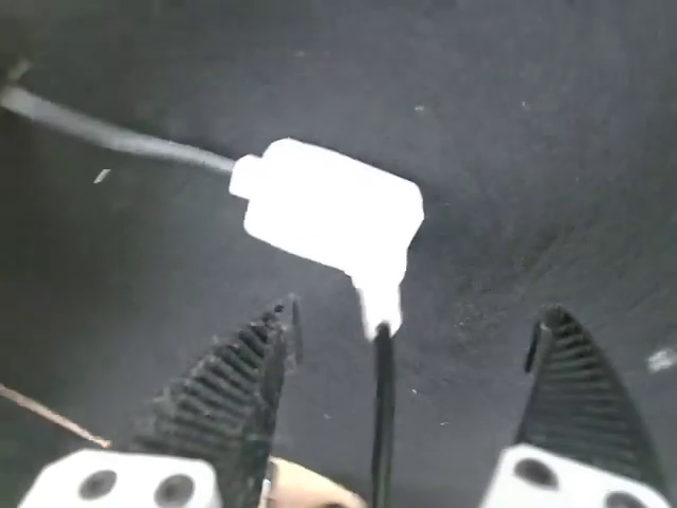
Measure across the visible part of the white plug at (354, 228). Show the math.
Physical span ≈ 6.3 cm
Edges: (266, 150), (405, 273)
Span in the image = sqrt((405 - 266)^2 + (273 - 150)^2) = 186 px
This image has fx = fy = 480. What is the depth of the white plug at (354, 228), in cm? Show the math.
Distance from the camera = focal length * physical span / span in the image = 480 * 6.3 / 186 = 16.3 cm
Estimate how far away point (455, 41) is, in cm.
13.6
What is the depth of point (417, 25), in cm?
13.4
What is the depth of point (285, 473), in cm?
22.9
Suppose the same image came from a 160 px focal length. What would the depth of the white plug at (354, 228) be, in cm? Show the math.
Distance from the camera = focal length * physical span / span in the image = 160 * 6.3 / 186 = 5.4 cm
